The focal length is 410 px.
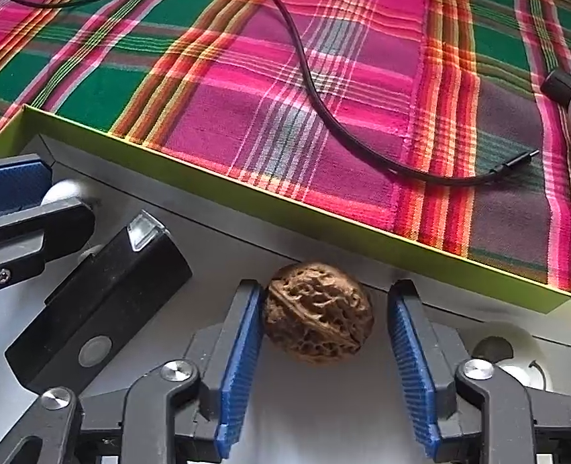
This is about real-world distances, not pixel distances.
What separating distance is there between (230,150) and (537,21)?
23.7 cm

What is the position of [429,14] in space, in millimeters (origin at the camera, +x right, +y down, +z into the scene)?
(87, -133, 217)

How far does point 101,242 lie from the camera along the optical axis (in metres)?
0.14

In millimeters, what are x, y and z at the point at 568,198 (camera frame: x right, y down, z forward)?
(127, -12, 154)

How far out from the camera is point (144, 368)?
124 millimetres

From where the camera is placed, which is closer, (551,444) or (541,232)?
(551,444)

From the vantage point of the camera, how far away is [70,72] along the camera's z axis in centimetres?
18.9

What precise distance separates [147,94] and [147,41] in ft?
0.15

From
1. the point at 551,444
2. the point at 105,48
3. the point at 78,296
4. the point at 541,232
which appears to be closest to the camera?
the point at 551,444

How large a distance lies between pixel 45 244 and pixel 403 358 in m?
0.10

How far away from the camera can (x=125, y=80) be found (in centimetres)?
18.3

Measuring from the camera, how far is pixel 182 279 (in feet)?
0.44

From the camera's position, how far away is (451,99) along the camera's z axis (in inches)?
7.09

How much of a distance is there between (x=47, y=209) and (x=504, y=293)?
136 mm

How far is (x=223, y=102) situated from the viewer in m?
0.17

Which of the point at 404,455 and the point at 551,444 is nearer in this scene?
the point at 551,444

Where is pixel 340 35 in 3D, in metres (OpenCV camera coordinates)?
(0.028, -0.104, 0.200)

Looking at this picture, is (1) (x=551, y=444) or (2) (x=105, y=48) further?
(2) (x=105, y=48)

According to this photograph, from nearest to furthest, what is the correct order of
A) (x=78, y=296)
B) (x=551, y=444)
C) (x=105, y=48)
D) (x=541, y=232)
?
(x=551, y=444) → (x=78, y=296) → (x=541, y=232) → (x=105, y=48)

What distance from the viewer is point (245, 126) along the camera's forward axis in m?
0.17

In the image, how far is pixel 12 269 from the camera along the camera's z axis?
93 millimetres

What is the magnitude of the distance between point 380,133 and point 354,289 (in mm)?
87

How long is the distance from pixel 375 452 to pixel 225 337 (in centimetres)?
6.1
